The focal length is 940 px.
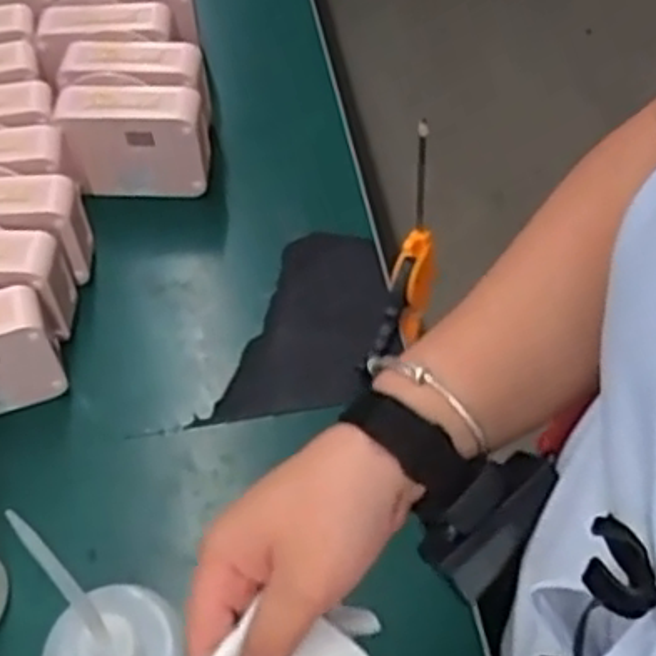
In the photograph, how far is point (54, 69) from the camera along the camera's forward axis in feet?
2.59

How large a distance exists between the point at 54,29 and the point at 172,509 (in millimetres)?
444

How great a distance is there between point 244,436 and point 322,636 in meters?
0.28

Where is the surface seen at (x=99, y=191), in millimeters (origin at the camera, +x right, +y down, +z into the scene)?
(-207, -124, 826)

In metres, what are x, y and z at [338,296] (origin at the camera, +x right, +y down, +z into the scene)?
(0.007, -0.026, 0.760)

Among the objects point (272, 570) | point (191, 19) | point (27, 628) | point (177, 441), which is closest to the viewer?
point (272, 570)

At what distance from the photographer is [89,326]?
0.76 m

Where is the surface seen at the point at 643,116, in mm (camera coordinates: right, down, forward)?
(151, -102, 454)

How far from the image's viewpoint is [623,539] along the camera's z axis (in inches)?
11.45

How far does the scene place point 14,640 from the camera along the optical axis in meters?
0.62

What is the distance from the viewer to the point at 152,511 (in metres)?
0.67

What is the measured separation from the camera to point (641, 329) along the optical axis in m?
0.31

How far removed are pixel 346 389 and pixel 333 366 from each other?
2.2cm

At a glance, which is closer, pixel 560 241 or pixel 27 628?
pixel 560 241

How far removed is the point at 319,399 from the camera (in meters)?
0.72

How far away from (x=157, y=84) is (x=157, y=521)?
355 millimetres

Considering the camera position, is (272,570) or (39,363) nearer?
(272,570)

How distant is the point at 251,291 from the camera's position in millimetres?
786

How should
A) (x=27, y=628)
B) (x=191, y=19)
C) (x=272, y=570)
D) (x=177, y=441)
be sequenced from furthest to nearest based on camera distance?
(x=191, y=19) > (x=177, y=441) > (x=27, y=628) > (x=272, y=570)

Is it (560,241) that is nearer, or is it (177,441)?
(560,241)

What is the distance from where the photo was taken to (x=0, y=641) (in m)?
0.62

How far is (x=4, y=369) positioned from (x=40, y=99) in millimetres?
245

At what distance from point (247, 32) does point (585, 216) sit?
0.68 m
